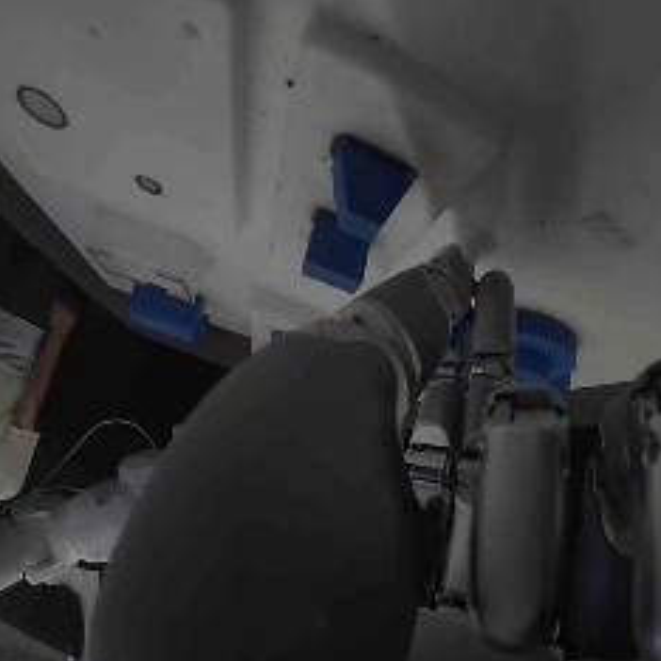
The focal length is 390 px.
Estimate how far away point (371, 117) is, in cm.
8.5
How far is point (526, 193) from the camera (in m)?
0.10
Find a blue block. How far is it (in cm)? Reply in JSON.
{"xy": [368, 182], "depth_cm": 9.5}
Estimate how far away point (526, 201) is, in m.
0.11
